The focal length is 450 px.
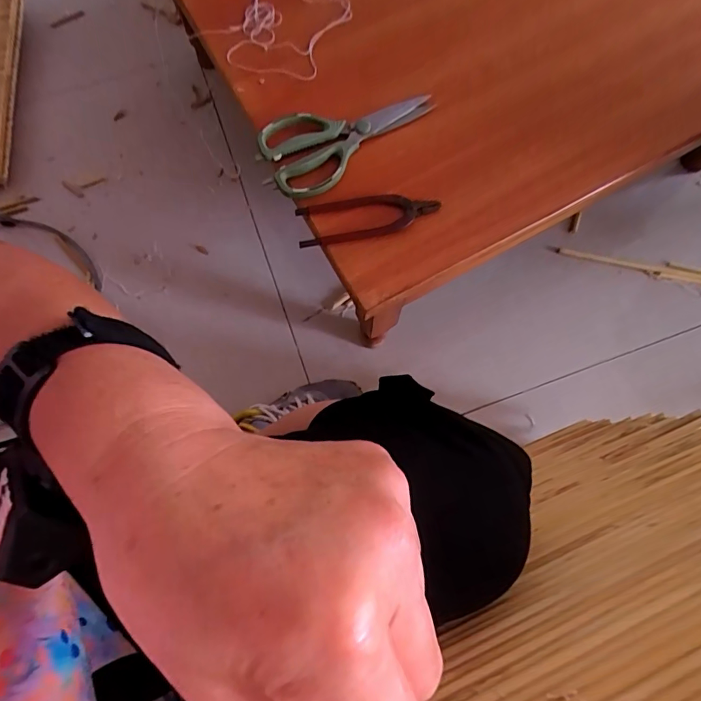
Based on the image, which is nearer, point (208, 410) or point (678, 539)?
point (208, 410)

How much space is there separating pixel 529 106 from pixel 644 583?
49.6cm

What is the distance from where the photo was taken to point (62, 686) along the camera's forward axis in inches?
8.07

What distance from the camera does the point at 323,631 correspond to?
3.64 inches

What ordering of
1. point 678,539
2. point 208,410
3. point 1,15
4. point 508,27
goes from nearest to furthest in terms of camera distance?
point 208,410 < point 678,539 < point 508,27 < point 1,15

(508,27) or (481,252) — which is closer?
(481,252)

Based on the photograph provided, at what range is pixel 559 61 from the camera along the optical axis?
0.525 metres

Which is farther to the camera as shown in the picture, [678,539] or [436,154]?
[436,154]

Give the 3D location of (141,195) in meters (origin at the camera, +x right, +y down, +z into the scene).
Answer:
(-0.367, -0.273, 0.795)

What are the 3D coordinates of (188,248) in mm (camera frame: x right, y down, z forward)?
(-271, -171, 754)

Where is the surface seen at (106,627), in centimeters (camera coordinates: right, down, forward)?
(-14.9, 16.9, 27.5)

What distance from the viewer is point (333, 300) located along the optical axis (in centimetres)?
72.4

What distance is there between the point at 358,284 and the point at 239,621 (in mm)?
396

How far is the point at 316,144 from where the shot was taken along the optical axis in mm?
508

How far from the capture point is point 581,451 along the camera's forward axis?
47.5 cm

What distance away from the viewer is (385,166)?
0.513 metres

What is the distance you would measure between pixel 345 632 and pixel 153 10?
109.8 centimetres

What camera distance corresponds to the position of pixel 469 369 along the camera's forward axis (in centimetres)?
68.9

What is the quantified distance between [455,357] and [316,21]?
489 mm

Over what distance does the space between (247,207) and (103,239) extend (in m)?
0.248

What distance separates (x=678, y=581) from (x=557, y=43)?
55.2 cm

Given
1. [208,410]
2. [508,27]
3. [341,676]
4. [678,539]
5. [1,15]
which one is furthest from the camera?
[1,15]

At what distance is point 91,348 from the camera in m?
0.168
